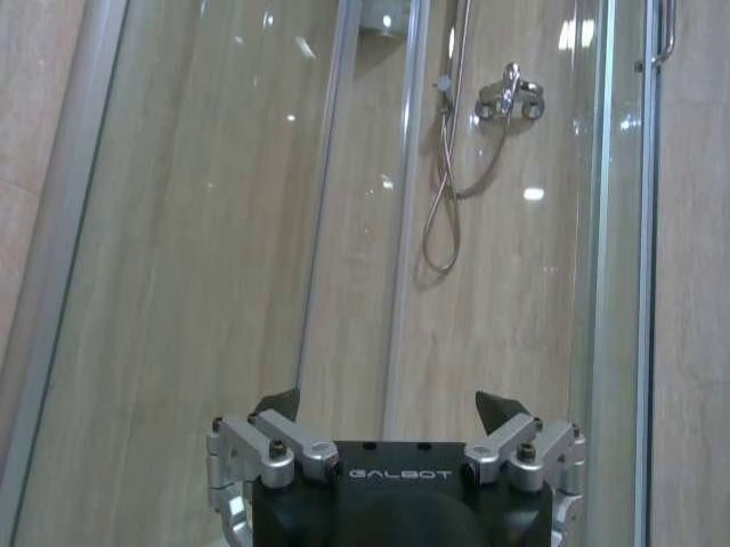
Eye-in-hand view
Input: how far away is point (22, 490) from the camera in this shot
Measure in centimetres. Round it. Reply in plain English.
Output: The camera sees point (22, 490) at a depth of 40 cm.
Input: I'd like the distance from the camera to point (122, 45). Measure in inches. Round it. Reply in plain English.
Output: Point (122, 45) has a depth from the camera of 19 in.
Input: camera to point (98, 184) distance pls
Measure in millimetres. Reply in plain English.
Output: Point (98, 184) has a depth from the camera of 455 mm.
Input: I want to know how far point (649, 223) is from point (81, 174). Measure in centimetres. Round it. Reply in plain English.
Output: The actual distance between point (649, 223) and point (81, 174) is close to 86 cm.
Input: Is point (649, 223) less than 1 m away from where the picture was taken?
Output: Yes.
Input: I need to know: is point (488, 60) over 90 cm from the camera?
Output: Yes.
